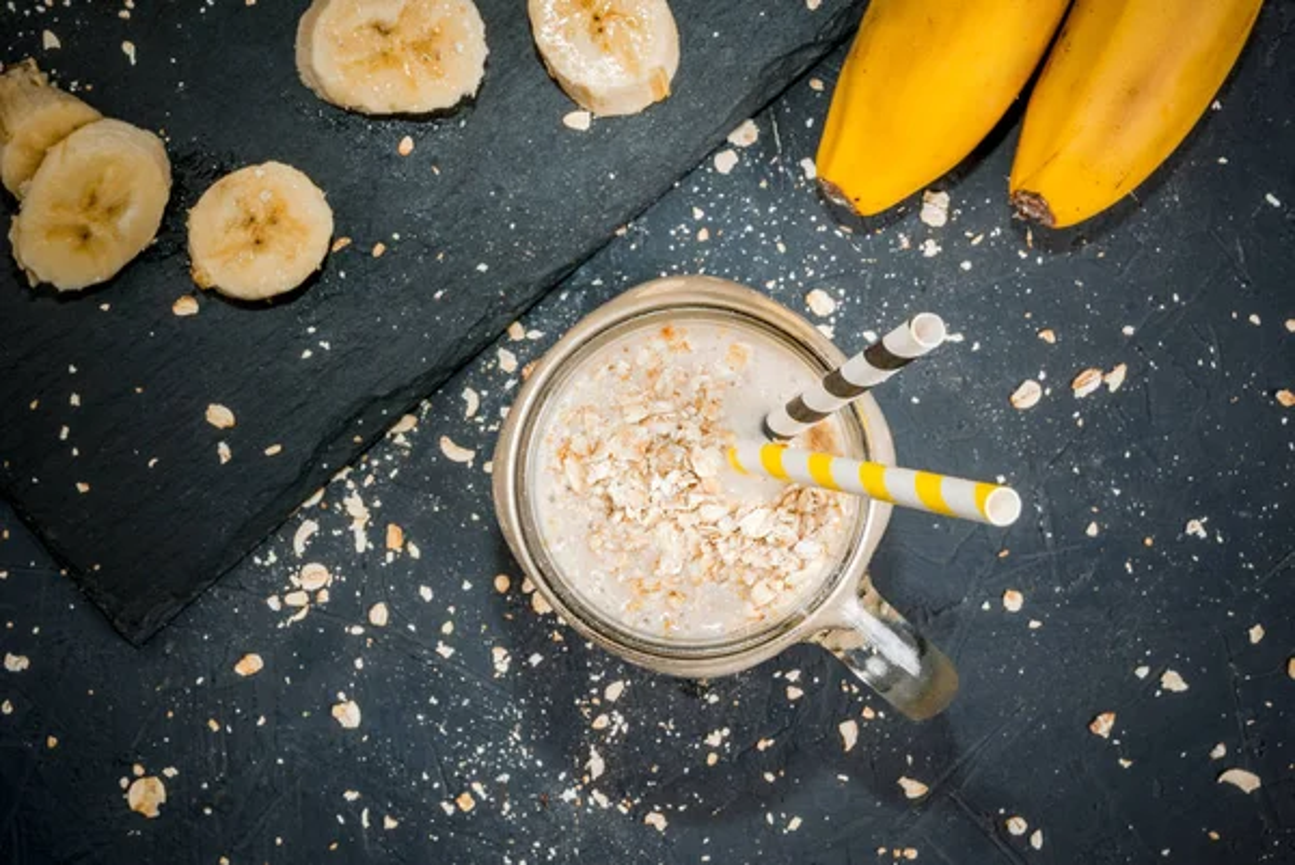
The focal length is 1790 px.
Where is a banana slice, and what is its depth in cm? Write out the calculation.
Location: (91, 206)
Endpoints: (33, 283), (150, 132)
Apparent size = √((150 - 33)² + (283 - 132)²) = 191 px
Actual size ≈ 4.1 cm
Distance = focal length × actual size / apparent size = 1790 × 4.1 / 191 = 38.4 cm
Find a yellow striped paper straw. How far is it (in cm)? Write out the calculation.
Location: (881, 482)
Endpoints: (728, 451), (1019, 510)
Apparent size = √((1019 - 728)² + (510 - 451)²) = 297 px
Actual size ≈ 5.2 cm
Distance = focal length × actual size / apparent size = 1790 × 5.2 / 297 = 31.3 cm
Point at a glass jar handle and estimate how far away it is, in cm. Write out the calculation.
Location: (890, 654)
Endpoints: (838, 607), (946, 706)
Apparent size = √((946 - 838)² + (706 - 607)²) = 147 px
Actual size ≈ 3.0 cm
Distance = focal length × actual size / apparent size = 1790 × 3.0 / 147 = 36.5 cm
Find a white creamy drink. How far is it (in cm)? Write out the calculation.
Location: (680, 486)
Endpoints: (624, 335), (741, 633)
Apparent size = √((741 - 624)² + (633 - 335)²) = 320 px
Actual size ≈ 6.6 cm
Distance = focal length × actual size / apparent size = 1790 × 6.6 / 320 = 36.9 cm
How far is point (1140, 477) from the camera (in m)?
0.418
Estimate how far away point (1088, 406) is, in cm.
41.7
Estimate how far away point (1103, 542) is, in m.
0.418
